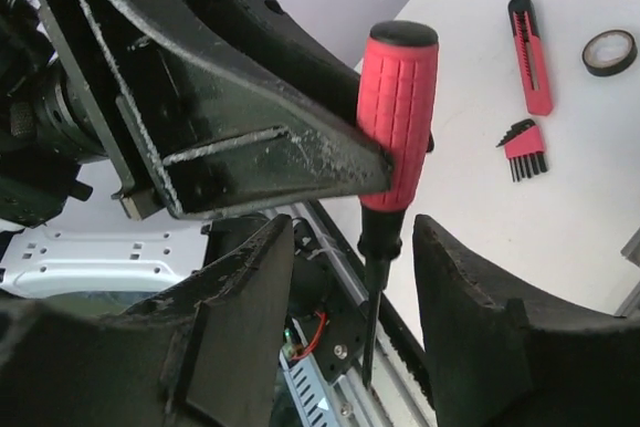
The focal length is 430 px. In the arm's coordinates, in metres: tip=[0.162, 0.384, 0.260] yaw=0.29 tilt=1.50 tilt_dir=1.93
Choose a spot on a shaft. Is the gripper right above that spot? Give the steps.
Shaft: at (376, 252)
Spot straight below the gripper: (351, 223)
Offset right in the image ≈ 0.006 m
Offset up in the image ≈ -0.010 m
Image right, in the arm's axes = (cos(yaw), sin(yaw)) = (cos(0.29), sin(0.29)) = (0.958, 0.286)
Image up, in the arm's axes = (-sin(yaw), cos(yaw)) = (-0.286, 0.958)
Move = offset right * image right + offset up * image up = 0.006 * (0.958, 0.286) + (-0.010) * (-0.286, 0.958) = (0.009, -0.008) m
Goal = tip + move = (0.162, 0.384) + (0.009, -0.008) = (0.171, 0.376) m
Length of the move = sqrt(0.009^2 + (-0.008)^2) = 0.012 m
Lined up (within 0.02 m)? 0.012 < 0.02, so yes
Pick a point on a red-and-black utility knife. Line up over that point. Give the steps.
Red-and-black utility knife: at (528, 53)
Spot straight below the gripper: (351, 223)
Offset right in the image ≈ 0.030 m
Offset up in the image ≈ 0.280 m
Image right, in the arm's axes = (cos(yaw), sin(yaw)) = (cos(0.29), sin(0.29)) = (0.958, 0.286)
Image up, in the arm's axes = (-sin(yaw), cos(yaw)) = (-0.286, 0.958)
Move = offset right * image right + offset up * image up = 0.030 * (0.958, 0.286) + 0.280 * (-0.286, 0.958) = (-0.051, 0.277) m
Goal = tip + move = (0.162, 0.384) + (-0.051, 0.277) = (0.111, 0.661) m
Length of the move = sqrt((-0.051)^2 + 0.277^2) = 0.282 m
Lined up already (within 0.02 m)? 0.282 >= 0.02, so no
